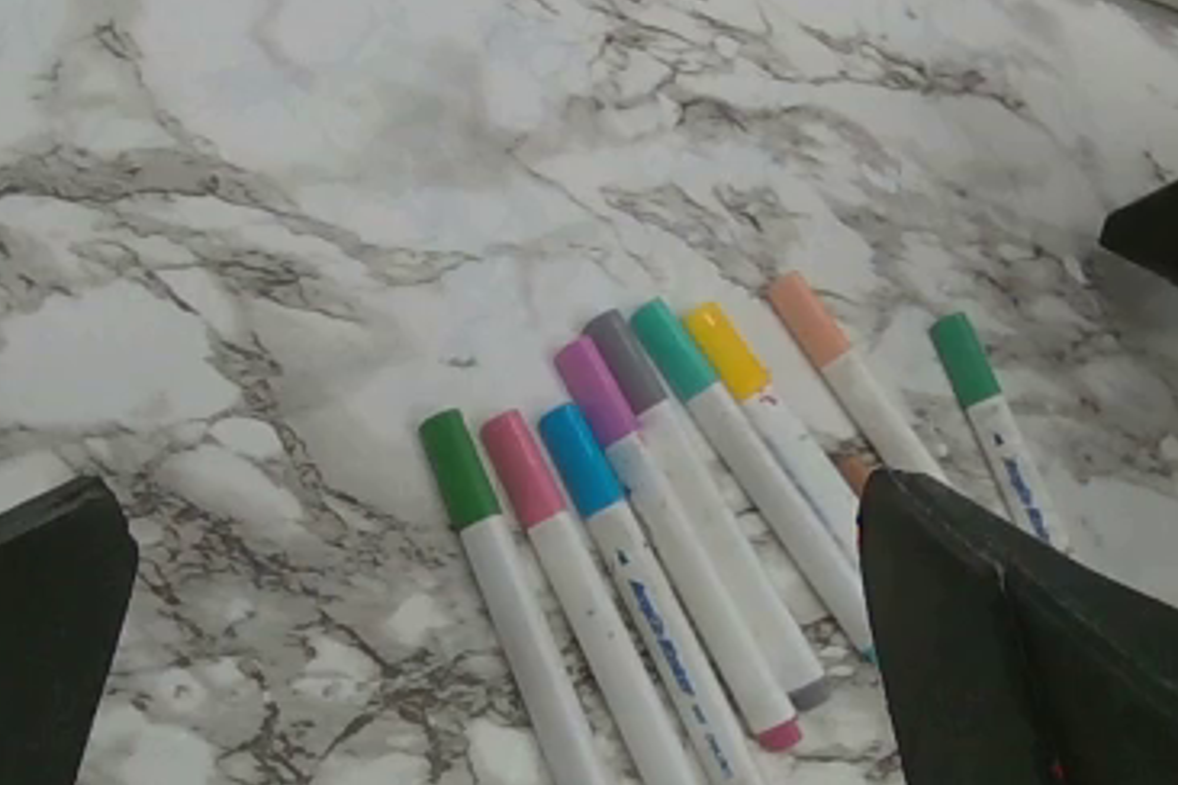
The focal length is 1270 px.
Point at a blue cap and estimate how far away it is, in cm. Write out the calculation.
Location: (564, 432)
Edge pixels: (553, 409), (604, 509)
Size in pixels = √((604 - 553)² + (509 - 409)²) = 112 px
Physical size ≈ 3.0 cm
Depth = focal length × physical size / size in pixels = 1270 × 3.0 / 112 = 34.0 cm
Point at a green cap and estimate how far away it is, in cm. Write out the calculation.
Location: (687, 374)
Edge pixels: (644, 305), (701, 391)
Size in pixels = √((701 - 644)² + (391 - 305)²) = 103 px
Physical size ≈ 3.0 cm
Depth = focal length × physical size / size in pixels = 1270 × 3.0 / 103 = 37.0 cm
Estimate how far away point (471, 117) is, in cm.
38.0
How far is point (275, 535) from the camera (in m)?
0.31
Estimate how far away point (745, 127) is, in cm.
42.5
